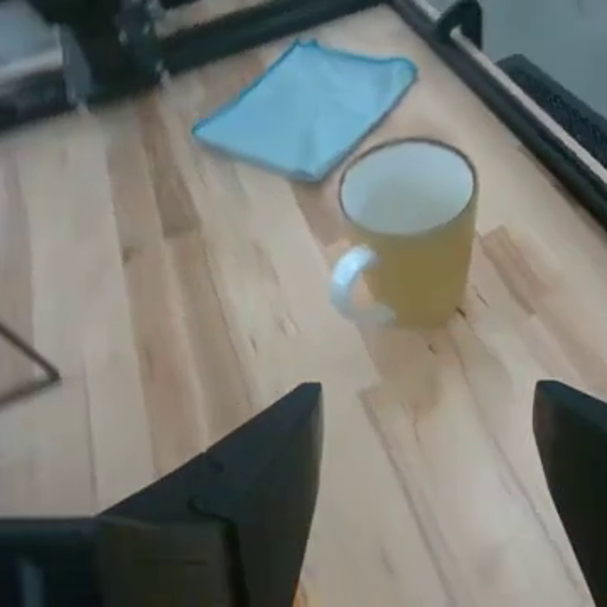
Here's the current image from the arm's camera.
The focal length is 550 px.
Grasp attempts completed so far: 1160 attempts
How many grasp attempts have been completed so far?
1160 attempts

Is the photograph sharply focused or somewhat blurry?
Somewhat blurry

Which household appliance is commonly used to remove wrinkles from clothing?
An iron

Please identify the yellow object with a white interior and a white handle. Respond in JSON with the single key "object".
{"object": "mug"}

Euclidean distance, fingertips → the white mug at column 425, row 253? (in centimetres)
24.5

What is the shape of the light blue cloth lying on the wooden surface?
Four-sided, roughly rectangular

